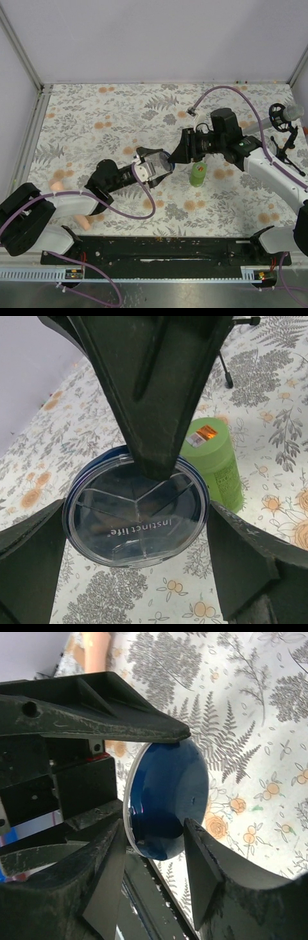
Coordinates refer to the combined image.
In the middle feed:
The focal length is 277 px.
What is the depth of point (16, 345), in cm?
64.6
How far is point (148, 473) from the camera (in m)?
0.115
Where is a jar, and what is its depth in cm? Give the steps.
Location: (135, 508)
Endpoints: (67, 495), (205, 523)
Size in pixels = sqrt((205 - 67)^2 + (523 - 495)^2) = 141 px
True size: about 7.0 cm
Distance from the camera = focal length * true size / size in pixels = 277 * 7.0 / 141 = 13.8 cm
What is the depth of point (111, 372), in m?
0.105
